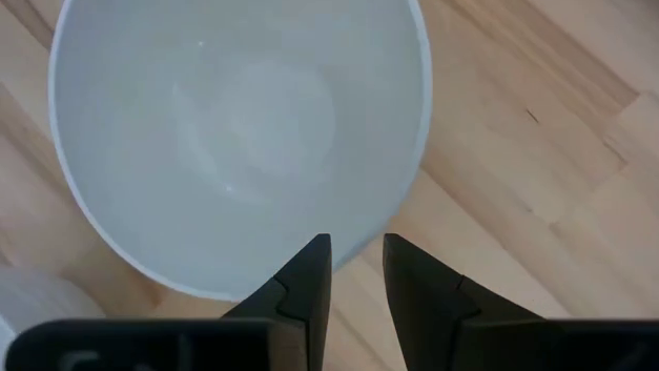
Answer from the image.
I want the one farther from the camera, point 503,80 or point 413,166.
Point 503,80
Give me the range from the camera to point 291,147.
19.1 centimetres
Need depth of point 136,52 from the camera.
16.1 centimetres
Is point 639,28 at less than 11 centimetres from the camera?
No
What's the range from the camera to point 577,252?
17.1 centimetres
